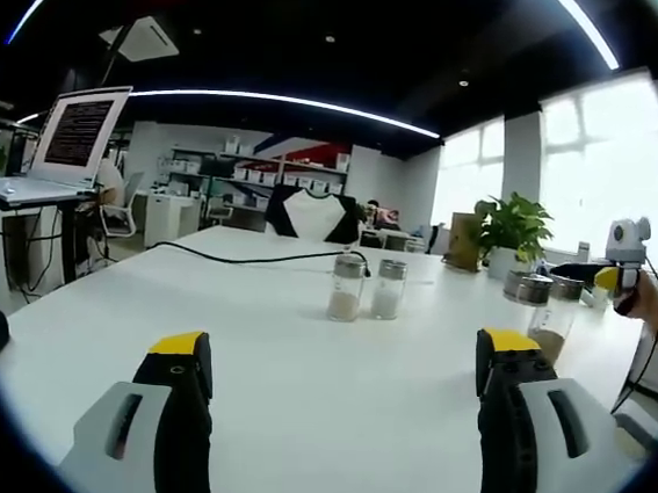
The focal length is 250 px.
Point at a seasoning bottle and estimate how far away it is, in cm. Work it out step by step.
Pixel: (349, 269)
Endpoints: (333, 285), (361, 290)
Size in pixels = √((361 - 333)² + (290 - 285)²) = 28 px
Real size ≈ 3.9 cm
Distance from the camera = focal length × real size / size in pixels = 250 × 3.9 / 28 = 34.8 cm
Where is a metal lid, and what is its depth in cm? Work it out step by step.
Pixel: (390, 269)
Endpoints: (379, 267), (407, 271)
Size in pixels = √((407 - 379)² + (271 - 267)²) = 28 px
Real size ≈ 4.3 cm
Distance from the camera = focal length × real size / size in pixels = 250 × 4.3 / 28 = 38.4 cm
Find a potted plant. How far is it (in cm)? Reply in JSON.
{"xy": [514, 224], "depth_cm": 79.6}
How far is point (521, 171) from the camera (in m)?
2.370
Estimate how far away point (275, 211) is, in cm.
117.4
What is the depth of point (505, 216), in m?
0.831
